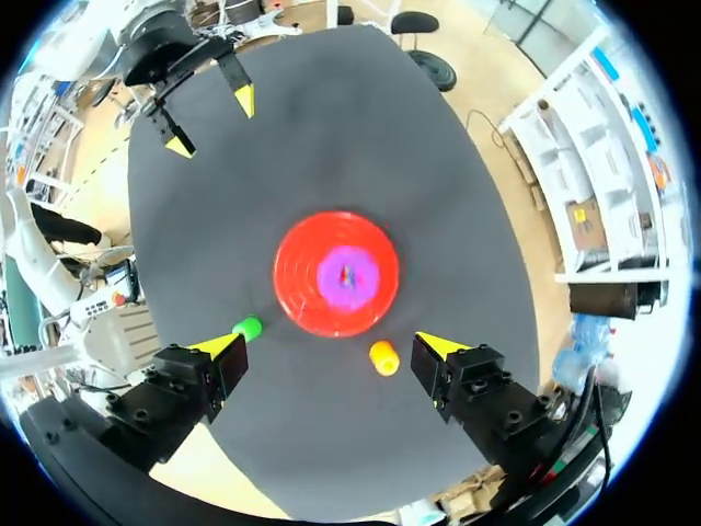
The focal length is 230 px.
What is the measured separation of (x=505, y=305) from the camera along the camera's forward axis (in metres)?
0.311

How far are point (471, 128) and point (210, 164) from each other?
1427mm

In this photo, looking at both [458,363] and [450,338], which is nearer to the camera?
[458,363]

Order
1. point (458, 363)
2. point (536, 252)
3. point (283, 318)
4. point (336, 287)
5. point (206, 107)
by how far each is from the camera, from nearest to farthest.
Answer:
point (458, 363)
point (336, 287)
point (283, 318)
point (206, 107)
point (536, 252)

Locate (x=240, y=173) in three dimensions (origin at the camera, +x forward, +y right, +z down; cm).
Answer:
(33.0, -15.4, -13.1)

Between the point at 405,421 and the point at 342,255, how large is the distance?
0.291 metres

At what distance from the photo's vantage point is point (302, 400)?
304mm

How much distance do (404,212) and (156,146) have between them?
510mm

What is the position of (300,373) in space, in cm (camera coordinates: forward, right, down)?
(30.8, -5.4, 17.3)

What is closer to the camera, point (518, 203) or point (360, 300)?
point (360, 300)

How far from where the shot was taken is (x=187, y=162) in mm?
333

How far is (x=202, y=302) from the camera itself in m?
0.317

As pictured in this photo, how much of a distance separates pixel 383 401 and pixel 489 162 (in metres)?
1.368

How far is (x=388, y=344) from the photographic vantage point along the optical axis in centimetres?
30.5

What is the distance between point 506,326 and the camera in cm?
30.8

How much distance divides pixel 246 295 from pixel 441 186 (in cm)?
33.9

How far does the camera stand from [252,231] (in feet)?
1.063

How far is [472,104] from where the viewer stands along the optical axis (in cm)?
109.9

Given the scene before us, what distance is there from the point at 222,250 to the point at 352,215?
0.200 m

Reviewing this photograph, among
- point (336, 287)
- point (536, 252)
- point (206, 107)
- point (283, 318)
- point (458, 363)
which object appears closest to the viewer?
point (458, 363)

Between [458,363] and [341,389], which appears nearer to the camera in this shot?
[458,363]

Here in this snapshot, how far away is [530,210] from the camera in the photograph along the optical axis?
3.439ft

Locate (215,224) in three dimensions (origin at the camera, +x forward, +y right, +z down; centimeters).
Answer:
(32.5, -19.1, -5.0)
